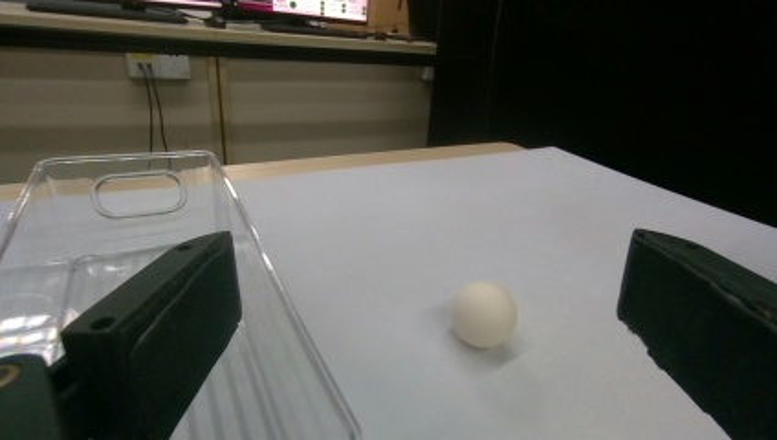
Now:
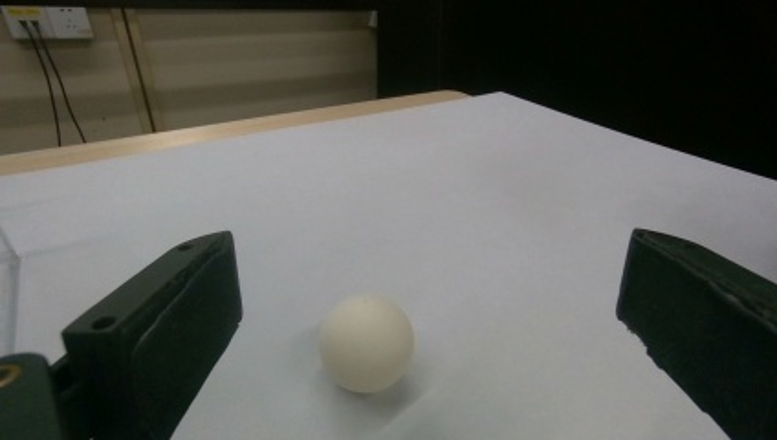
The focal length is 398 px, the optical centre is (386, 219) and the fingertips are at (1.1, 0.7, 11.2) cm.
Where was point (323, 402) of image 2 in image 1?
[450, 351]
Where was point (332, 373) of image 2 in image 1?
[458, 330]
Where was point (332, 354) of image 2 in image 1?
[458, 317]
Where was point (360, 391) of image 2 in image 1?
[477, 345]
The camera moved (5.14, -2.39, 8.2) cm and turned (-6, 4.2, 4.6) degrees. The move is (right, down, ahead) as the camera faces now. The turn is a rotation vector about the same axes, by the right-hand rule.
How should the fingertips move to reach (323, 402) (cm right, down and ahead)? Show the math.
In image 1: (450, 351)
Lens distortion: small
Without the rotation = (450, 351) rotated by (6, -4.2, -4.6) degrees = (427, 301)
Parallax in x = 427 − 323 = 104 px
Pixels from centre = 427 − 386 = 41 px
Depth = (focal length × move right − pixels from centre × move ahead) / parallax = (398 × 5.14 − 41 × 8.2) / 104 = (2045.72 − 336.2) / 104 = 1709.52 / 104 = 16.4 cm
Right of the camera = (x − centre x) × depth / focal length = (323 − 386) × 16.4 / 398 = -2.6 cm
Down from the camera = (y − centre y) × depth / focal length = (402 − 219) × 16.4 / 398 = 7.5 cm
From the fingertips = (right, down, depth) − fingertips = (-2.6, 7.5, 16.4) − (1.1, 0.7, 11.2) = (-3.7, 6.8, 5.2) cm
Between the fingers? no
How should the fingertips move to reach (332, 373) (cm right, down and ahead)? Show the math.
In image 1: (458, 330)
Lens distortion: small
Without the rotation = (458, 330) rotated by (6, -4.2, -4.6) degrees = (434, 281)
Parallax in x = 434 − 332 = 102 px
Pixels from centre = 434 − 386 = 48 px
Depth = (focal length × move right − pixels from centre × move ahead) / parallax = (398 × 5.14 − 48 × 8.2) / 102 = (2045.72 − 393.6) / 102 = 1652.12 / 102 = 16.2 cm
Right of the camera = (x − centre x) × depth / focal length = (332 − 386) × 16.2 / 398 = -2.2 cm
Down from the camera = (y − centre y) × depth / focal length = (373 − 219) × 16.2 / 398 = 6.3 cm
From the fingertips = (right, down, depth) − fingertips = (-2.2, 6.3, 16.2) − (1.1, 0.7, 11.2) = (-3.3, 5.6, 5.0) cm
Between the fingers? no
